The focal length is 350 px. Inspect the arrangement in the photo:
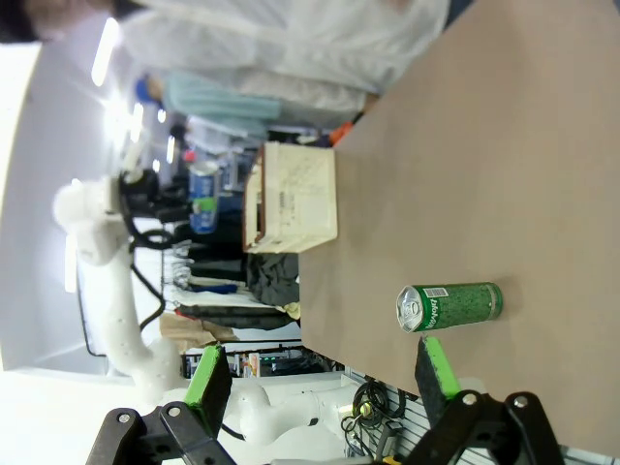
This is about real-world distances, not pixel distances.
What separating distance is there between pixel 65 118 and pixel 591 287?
3.384m

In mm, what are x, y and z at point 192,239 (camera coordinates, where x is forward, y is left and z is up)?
(2013, 720, 8)

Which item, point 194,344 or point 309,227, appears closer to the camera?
point 309,227

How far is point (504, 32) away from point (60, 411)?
2063 mm

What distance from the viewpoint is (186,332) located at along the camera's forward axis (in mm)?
1817

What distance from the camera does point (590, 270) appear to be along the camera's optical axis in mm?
271

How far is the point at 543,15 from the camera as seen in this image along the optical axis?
29.5 centimetres

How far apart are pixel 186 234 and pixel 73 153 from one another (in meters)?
1.612

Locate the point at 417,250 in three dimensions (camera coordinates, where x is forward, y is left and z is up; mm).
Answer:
(578, -175, -16)

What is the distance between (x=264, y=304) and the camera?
1.924 metres

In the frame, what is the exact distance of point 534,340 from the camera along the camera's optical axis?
1.095 feet

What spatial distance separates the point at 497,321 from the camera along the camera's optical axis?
0.394 metres

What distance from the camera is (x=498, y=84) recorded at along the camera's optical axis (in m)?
0.388

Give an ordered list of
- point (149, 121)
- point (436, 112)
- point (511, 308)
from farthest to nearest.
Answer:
point (149, 121) > point (436, 112) > point (511, 308)

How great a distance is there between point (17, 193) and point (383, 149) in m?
2.367

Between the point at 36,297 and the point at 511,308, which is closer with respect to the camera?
the point at 511,308

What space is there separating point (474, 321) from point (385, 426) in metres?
0.549

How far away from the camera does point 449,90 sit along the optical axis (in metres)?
0.484

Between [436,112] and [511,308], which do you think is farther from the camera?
[436,112]

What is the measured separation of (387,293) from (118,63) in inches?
147.53

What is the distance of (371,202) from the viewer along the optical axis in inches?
29.09

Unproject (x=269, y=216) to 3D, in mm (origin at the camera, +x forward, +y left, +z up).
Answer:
(863, 108, 61)

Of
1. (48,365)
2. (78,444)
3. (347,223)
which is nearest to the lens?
(347,223)
